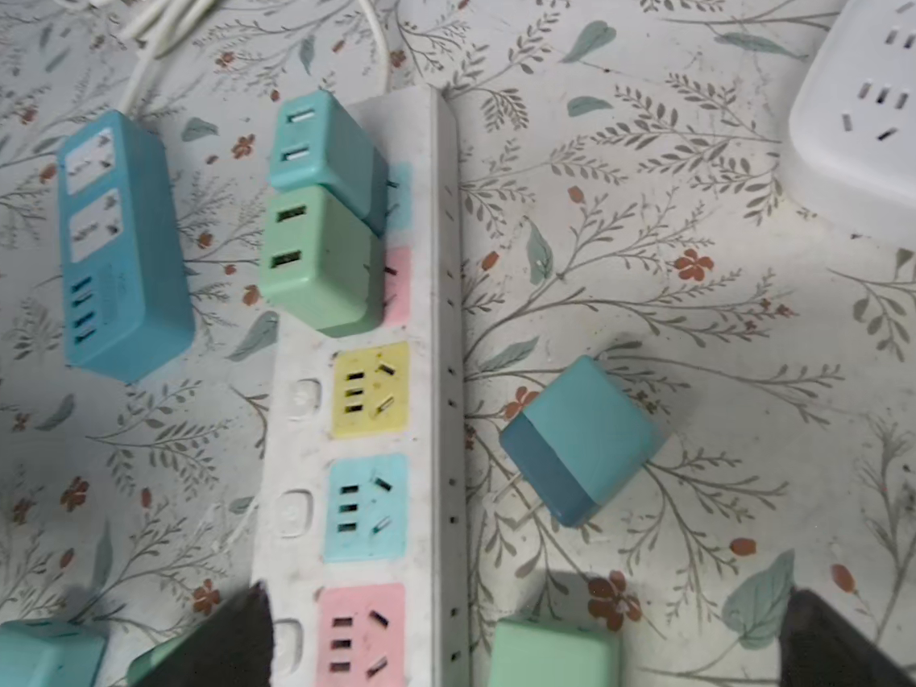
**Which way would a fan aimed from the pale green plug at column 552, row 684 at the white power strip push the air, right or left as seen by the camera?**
left

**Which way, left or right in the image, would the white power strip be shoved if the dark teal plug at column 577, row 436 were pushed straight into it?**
left

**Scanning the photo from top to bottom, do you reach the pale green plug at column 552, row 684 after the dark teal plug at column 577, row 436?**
yes

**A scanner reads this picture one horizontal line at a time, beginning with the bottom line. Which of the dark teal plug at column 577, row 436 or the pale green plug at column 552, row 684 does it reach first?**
the pale green plug

